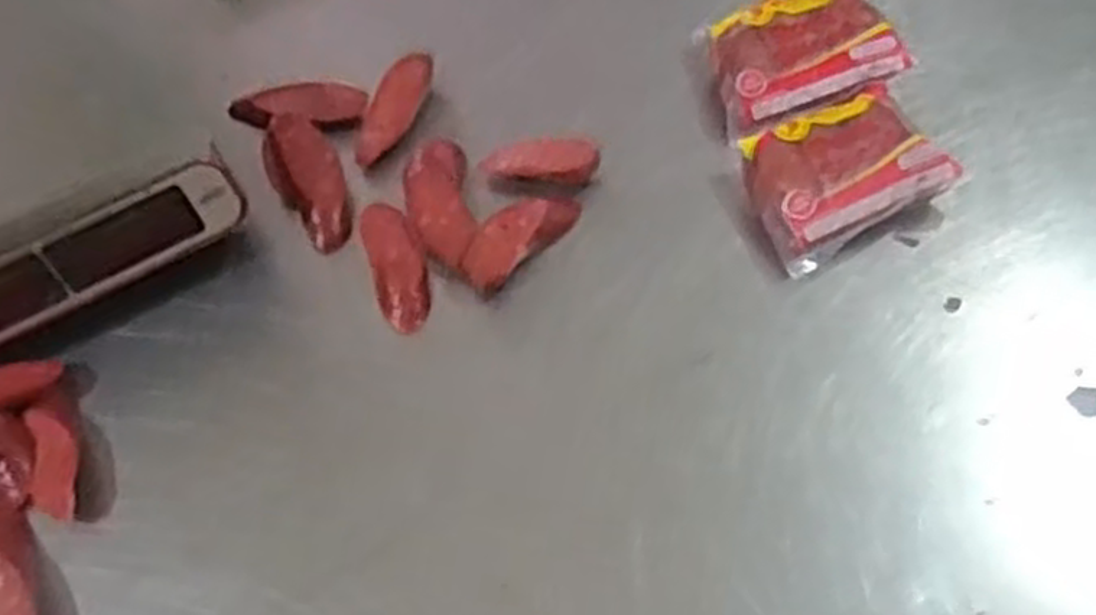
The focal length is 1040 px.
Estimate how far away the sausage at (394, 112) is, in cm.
79.3
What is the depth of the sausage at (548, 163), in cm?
76.3
